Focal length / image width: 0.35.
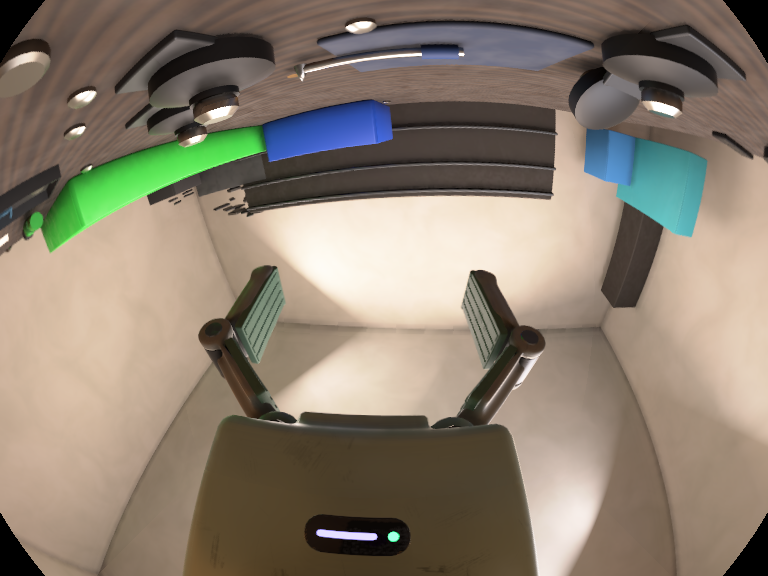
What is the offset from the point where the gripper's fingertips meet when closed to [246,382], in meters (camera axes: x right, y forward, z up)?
(-0.038, -0.063, -0.031)

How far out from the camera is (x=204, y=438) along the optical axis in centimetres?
140.1

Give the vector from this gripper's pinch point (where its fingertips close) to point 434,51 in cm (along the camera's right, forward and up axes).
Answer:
(5.2, 4.0, 21.7)

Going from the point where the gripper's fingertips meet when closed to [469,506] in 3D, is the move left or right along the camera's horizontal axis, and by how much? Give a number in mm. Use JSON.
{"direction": "right", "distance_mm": 22}

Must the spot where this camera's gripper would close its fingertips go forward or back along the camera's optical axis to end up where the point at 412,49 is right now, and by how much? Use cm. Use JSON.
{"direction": "forward", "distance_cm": 4.3}

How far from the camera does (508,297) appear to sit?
6.202ft

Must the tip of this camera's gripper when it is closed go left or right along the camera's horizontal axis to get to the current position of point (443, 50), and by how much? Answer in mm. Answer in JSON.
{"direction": "right", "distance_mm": 60}

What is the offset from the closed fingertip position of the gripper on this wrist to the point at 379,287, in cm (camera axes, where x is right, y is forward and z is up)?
(-2.9, 190.4, 0.3)

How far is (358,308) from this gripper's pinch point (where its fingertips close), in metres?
2.076

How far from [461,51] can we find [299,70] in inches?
6.28

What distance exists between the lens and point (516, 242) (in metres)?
1.640

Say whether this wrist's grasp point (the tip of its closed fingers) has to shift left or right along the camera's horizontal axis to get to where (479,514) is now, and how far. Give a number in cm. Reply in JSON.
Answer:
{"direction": "right", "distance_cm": 2.4}

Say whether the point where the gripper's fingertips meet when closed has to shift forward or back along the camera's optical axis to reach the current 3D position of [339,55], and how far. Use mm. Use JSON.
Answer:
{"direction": "forward", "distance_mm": 55}

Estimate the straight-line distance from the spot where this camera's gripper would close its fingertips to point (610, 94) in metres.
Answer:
0.327

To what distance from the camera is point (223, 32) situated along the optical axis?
9.3 cm

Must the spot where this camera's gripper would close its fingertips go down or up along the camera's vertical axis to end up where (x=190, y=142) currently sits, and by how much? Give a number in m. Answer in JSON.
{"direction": "up", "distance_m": 0.171}

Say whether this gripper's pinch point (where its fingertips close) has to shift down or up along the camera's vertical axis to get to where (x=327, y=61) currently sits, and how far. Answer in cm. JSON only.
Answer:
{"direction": "up", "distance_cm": 22.2}

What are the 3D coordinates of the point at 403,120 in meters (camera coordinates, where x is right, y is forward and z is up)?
(0.081, 0.962, 0.695)
